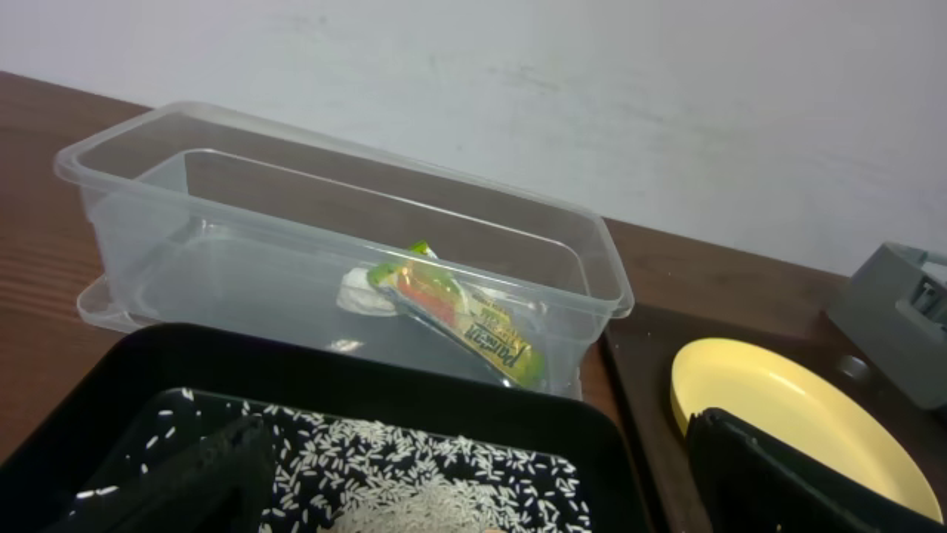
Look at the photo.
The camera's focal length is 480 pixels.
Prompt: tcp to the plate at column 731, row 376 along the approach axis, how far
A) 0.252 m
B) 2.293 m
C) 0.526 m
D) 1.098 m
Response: A)

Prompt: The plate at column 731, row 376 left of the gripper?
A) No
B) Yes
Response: A)

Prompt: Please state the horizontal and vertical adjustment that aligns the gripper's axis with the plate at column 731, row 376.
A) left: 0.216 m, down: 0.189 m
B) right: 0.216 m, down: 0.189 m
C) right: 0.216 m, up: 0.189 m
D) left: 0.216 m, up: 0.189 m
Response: B)

